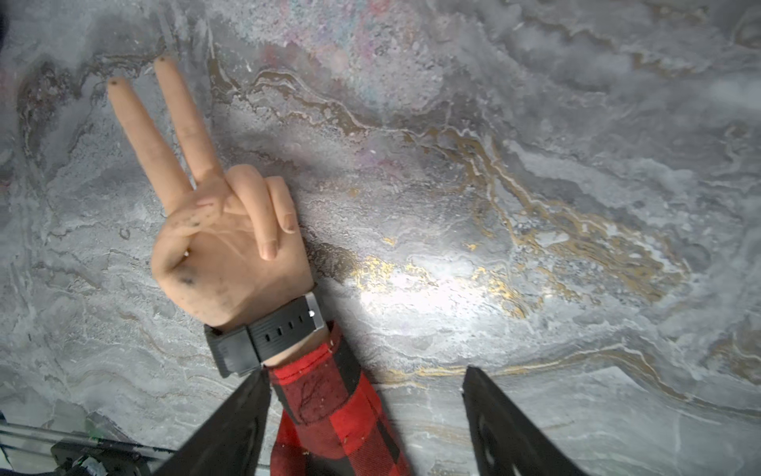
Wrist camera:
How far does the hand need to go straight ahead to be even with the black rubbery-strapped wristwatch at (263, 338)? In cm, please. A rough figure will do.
5 cm.
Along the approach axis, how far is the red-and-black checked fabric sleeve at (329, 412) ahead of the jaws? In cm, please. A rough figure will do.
5 cm.
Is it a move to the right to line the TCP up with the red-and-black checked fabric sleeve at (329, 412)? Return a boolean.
False
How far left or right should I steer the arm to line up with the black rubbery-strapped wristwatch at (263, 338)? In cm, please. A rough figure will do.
6 cm to the left.
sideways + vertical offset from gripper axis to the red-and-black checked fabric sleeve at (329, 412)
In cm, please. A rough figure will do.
3 cm to the left / 9 cm down.
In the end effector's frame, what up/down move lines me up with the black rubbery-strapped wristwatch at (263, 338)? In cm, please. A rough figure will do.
4 cm down.
